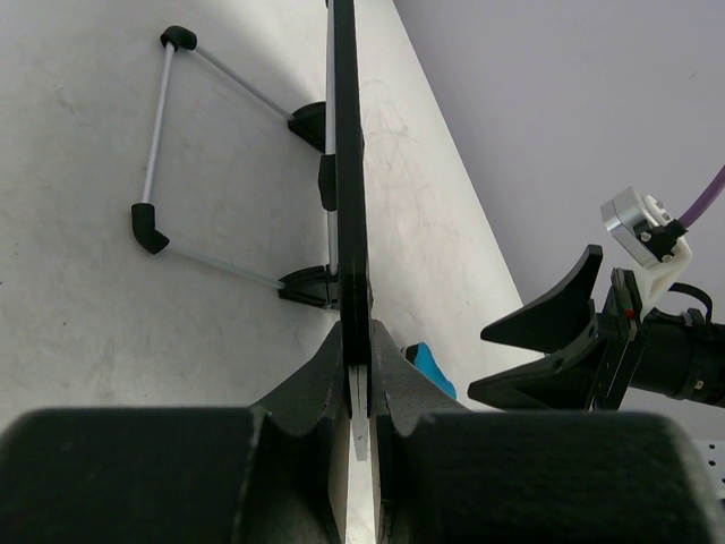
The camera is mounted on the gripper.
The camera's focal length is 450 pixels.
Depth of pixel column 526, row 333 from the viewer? 38.1 cm.
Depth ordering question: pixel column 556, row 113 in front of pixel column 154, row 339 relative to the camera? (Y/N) N.
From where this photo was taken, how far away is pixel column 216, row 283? 24.5 cm.
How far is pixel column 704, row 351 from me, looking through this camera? 28.2 cm.
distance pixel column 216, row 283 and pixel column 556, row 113 66.2 cm.
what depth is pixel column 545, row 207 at 75.7 cm.
